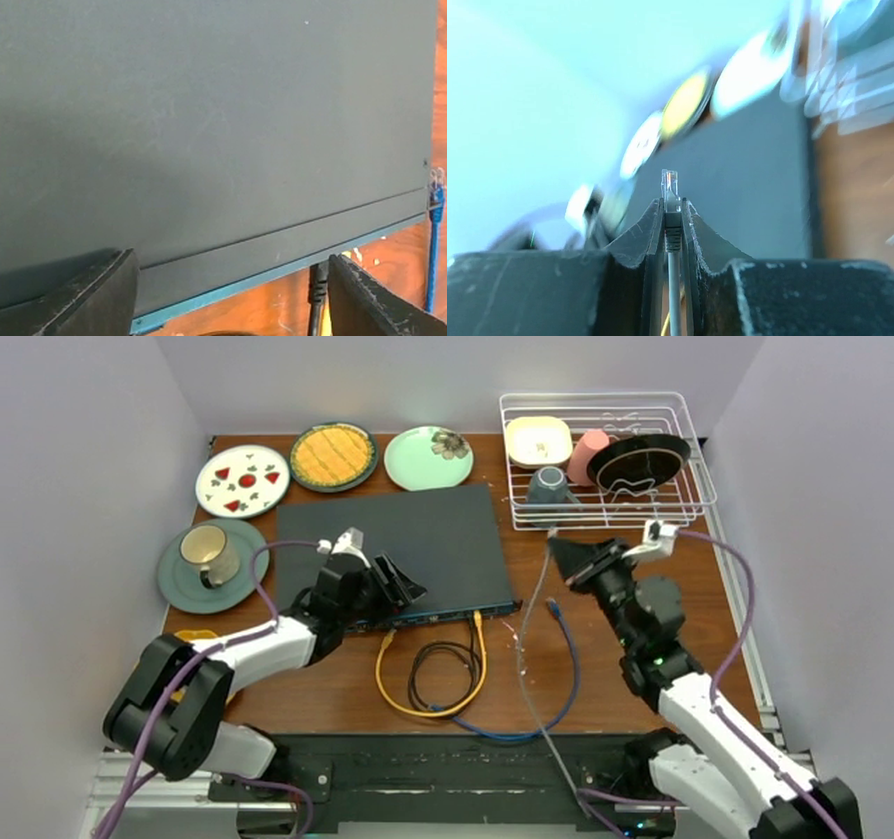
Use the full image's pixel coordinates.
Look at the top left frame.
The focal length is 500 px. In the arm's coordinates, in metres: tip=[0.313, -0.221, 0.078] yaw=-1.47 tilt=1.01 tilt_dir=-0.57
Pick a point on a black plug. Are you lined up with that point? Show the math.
Black plug: at (317, 280)
Spot straight below the gripper: (178, 247)
Offset right in the image ≈ 0.099 m
Offset up in the image ≈ -0.038 m
Image right, in the arm's axes = (cos(yaw), sin(yaw)) = (cos(-1.47), sin(-1.47)) = (0.101, -0.995)
Image up, in the arm's axes = (-sin(yaw), cos(yaw)) = (0.995, 0.101)
Move = offset right × image right + offset up × image up = 0.099 × (0.101, -0.995) + (-0.038) × (0.995, 0.101) = (-0.028, -0.102) m
Target = tip + move = (0.313, -0.221) + (-0.028, -0.102) = (0.285, -0.323) m
Distance to move = √((-0.028)² + (-0.102)²) = 0.106 m
Lined up (within 0.02 m)? 0.106 ≥ 0.02, so no
